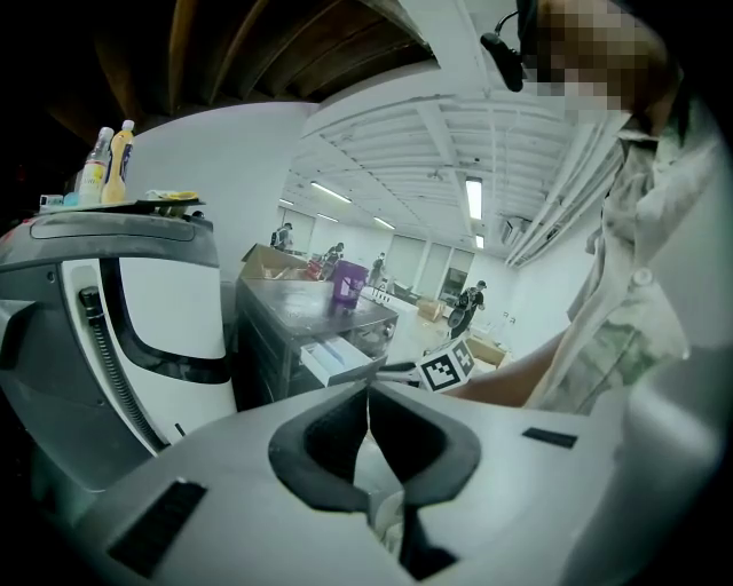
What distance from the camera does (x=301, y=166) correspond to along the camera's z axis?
322.7 cm

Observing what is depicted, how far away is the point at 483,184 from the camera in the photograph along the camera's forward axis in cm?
197.7

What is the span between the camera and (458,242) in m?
4.594

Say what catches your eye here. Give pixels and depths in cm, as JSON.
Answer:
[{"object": "drawer", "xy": [339, 358], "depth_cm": 46.2}]

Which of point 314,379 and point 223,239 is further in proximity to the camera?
point 223,239

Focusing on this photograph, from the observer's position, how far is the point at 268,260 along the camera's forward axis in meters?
1.229

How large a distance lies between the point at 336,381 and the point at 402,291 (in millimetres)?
4832

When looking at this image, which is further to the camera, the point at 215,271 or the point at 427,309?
the point at 427,309

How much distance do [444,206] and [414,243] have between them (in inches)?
76.17

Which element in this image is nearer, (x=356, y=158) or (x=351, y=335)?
(x=351, y=335)

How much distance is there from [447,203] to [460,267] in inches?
92.85

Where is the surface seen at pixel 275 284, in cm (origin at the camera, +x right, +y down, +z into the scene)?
(-42.3, -4.8, 75.2)

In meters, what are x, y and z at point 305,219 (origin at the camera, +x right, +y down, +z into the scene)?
(-1.927, -2.394, 5.048)

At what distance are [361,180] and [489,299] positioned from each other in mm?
4622

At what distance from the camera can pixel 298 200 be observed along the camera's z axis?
4600 mm

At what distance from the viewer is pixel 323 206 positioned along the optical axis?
4.744 m

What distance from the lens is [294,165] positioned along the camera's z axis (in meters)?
3.191

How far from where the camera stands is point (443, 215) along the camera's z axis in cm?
367.8
